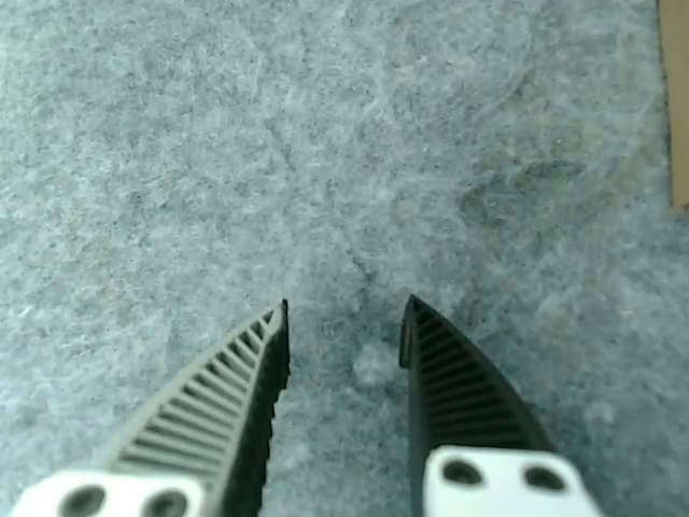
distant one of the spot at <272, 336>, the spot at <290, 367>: the spot at <290, 367>
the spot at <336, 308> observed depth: 6 inches
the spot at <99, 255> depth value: 6 inches
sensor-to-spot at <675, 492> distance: 5 inches
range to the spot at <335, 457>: 5 inches
